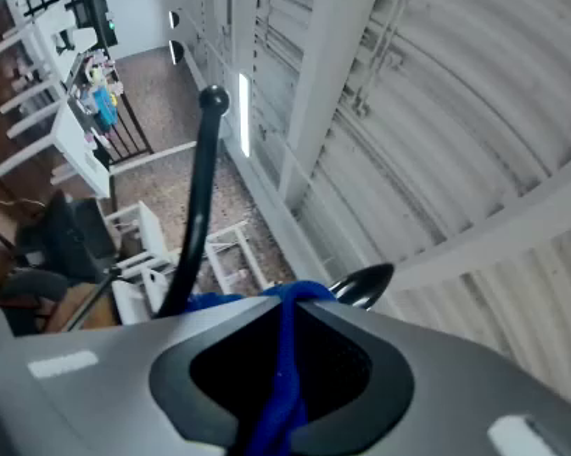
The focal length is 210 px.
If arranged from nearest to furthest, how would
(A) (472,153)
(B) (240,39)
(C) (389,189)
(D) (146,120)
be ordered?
(A) (472,153) < (C) (389,189) < (B) (240,39) < (D) (146,120)

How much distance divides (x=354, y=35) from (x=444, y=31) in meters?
0.626

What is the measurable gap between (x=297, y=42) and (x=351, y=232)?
217.8 cm

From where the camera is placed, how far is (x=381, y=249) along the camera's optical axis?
206.1 cm

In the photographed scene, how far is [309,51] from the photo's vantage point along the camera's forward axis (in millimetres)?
1153

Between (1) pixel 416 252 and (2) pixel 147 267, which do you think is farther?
(2) pixel 147 267

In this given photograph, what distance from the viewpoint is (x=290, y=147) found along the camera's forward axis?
206.0 centimetres

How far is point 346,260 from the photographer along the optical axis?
2.815 metres

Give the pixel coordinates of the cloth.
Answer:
(280, 386)

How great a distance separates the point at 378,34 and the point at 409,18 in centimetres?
25.2

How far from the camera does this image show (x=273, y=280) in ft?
10.071

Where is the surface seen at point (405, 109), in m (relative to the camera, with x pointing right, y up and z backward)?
(0.802, 0.761, -1.140)

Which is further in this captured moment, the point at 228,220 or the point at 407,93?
the point at 228,220

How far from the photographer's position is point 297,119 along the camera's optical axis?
5.631 ft

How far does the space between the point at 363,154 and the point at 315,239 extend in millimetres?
1941

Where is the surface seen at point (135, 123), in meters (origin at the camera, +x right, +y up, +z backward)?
(-2.470, 1.604, -2.723)

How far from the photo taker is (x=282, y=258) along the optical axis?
321.1cm

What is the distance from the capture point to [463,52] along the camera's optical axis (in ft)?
2.110
